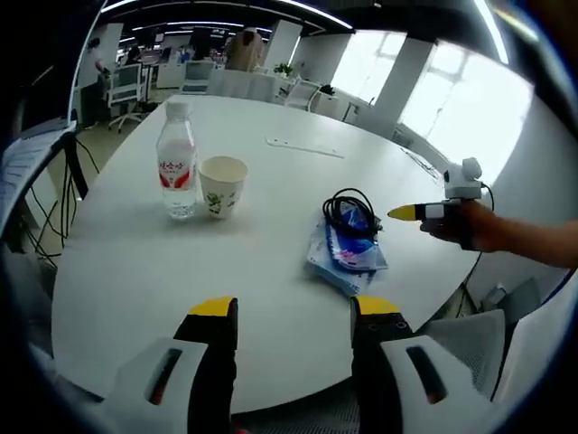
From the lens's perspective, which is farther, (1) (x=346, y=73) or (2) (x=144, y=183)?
(1) (x=346, y=73)

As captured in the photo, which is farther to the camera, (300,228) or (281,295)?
(300,228)

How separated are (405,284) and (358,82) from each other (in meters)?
4.211

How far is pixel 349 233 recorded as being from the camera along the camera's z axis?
1.064 feet

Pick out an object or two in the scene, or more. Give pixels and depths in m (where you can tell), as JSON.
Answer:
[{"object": "paper cup", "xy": [221, 185], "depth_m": 0.237}, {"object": "round white table", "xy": [271, 244], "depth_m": 0.287}, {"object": "clear water bottle", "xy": [176, 163]}, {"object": "thin pale strip", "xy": [305, 147], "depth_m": 0.601}, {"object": "blue plastic packet", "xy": [348, 253], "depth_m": 0.296}]

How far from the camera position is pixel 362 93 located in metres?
3.090

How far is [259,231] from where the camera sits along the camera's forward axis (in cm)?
29.7

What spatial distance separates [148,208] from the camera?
247mm

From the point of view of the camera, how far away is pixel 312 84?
7.146 ft

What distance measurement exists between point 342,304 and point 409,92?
3.290 m

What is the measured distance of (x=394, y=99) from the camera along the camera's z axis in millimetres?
2425

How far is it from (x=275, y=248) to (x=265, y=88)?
1.144m

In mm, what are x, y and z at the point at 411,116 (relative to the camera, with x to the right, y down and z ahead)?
(1817, -1556, 2273)

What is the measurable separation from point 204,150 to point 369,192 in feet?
1.534

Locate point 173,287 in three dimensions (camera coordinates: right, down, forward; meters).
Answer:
(-0.148, 0.087, 0.187)

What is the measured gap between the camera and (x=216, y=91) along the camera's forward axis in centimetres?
89.9

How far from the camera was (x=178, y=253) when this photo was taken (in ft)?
0.724
